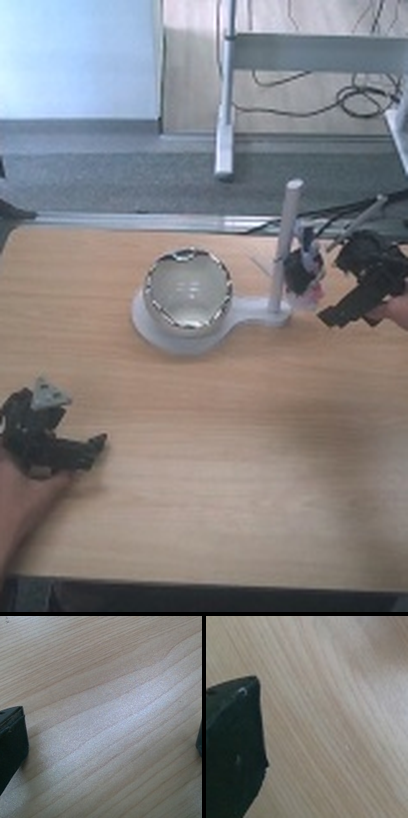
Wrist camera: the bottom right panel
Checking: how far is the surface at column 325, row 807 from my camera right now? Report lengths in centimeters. 24.1 cm.
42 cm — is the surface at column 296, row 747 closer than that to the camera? Yes.
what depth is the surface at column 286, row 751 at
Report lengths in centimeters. 24.4 cm.
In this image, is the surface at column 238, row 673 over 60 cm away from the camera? No.
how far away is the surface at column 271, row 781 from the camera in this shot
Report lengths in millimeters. 244 mm.
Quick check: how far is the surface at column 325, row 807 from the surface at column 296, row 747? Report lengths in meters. 0.037 m.
